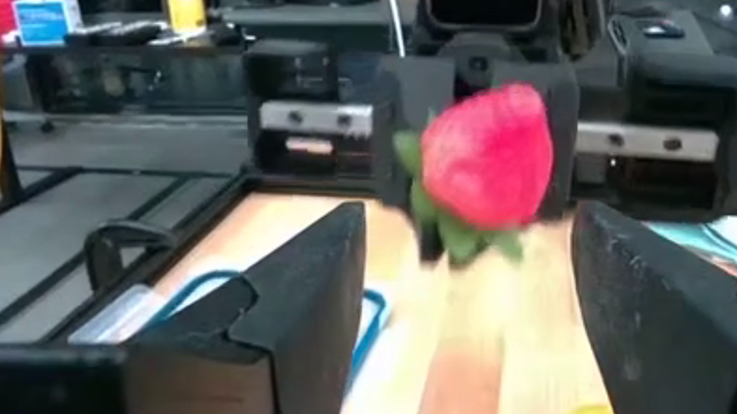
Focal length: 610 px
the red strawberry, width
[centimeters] 3.2
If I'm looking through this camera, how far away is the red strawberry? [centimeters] 13.9
